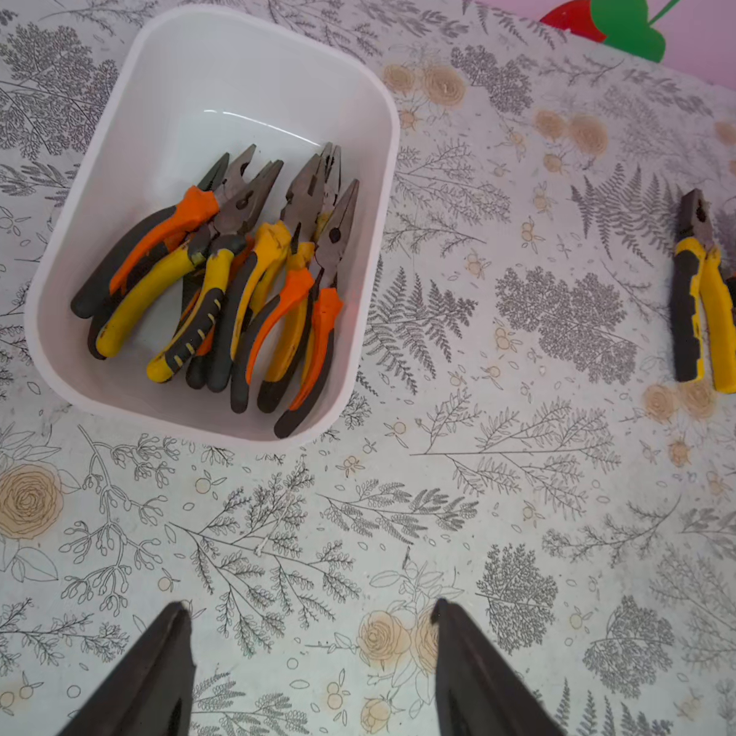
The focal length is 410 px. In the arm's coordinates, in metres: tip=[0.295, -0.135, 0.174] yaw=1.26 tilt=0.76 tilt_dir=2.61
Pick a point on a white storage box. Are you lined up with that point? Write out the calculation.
White storage box: pixel (108, 192)
Where the gripper would land if it went straight down: (271, 548)
Offset right in the image ≈ -0.102 m
Offset up in the image ≈ 0.187 m
Image right, in the arm's axes = (cos(yaw), sin(yaw)) = (cos(1.26), sin(1.26)) = (0.306, 0.952)
Image up, in the arm's axes = (-sin(yaw), cos(yaw)) = (-0.952, 0.306)
Move = offset right · image right + offset up · image up = -0.102 · (0.306, 0.952) + 0.187 · (-0.952, 0.306) = (-0.209, -0.040) m
New position = tip + move = (0.295, -0.135) + (-0.209, -0.040) = (0.086, -0.175) m
Distance to move = √((-0.209)² + (-0.040)²) = 0.213 m
Lined up (within 0.02 m)? 0.213 ≥ 0.02, so no
